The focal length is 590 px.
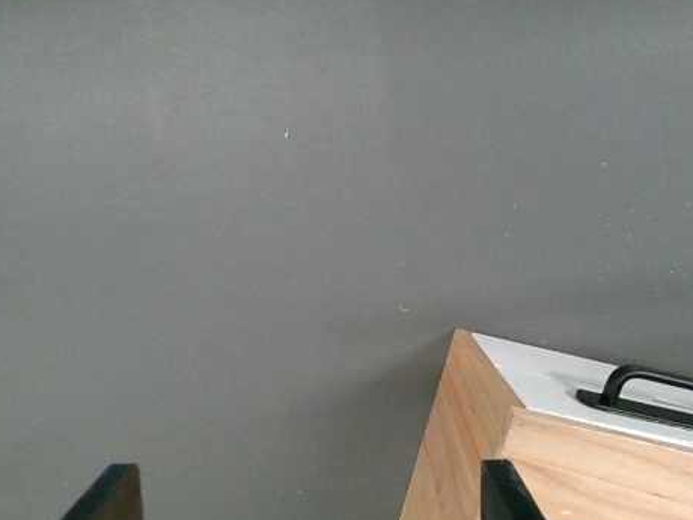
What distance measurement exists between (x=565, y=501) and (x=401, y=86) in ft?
1.236

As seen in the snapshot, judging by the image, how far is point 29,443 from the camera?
60.8 cm

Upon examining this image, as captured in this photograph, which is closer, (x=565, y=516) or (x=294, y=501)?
(x=565, y=516)

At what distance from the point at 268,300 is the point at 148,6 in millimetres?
294

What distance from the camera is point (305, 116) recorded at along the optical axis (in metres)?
0.555

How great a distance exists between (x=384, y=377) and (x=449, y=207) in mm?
185

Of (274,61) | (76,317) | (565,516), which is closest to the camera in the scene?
(565,516)

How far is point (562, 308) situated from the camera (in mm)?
586

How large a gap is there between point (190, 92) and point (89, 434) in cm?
36.6

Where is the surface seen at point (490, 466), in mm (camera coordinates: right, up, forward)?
(36, -51, 142)

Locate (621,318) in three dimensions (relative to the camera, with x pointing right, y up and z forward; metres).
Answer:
(0.280, -0.060, 0.588)

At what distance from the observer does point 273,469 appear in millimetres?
614

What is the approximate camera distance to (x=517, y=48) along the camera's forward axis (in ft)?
1.792

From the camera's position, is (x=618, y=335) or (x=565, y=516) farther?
(x=618, y=335)

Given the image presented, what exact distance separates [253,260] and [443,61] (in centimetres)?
26.1

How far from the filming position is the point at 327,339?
0.591 meters

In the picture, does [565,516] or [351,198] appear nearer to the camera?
[565,516]

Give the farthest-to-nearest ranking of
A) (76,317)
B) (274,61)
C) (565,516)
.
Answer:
(76,317), (274,61), (565,516)

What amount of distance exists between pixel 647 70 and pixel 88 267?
1.871ft

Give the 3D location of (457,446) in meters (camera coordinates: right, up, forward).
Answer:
(0.093, -0.157, 0.484)

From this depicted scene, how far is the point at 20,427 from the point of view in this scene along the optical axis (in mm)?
605

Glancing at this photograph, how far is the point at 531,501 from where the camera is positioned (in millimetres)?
126

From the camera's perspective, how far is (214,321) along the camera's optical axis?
58.7 centimetres
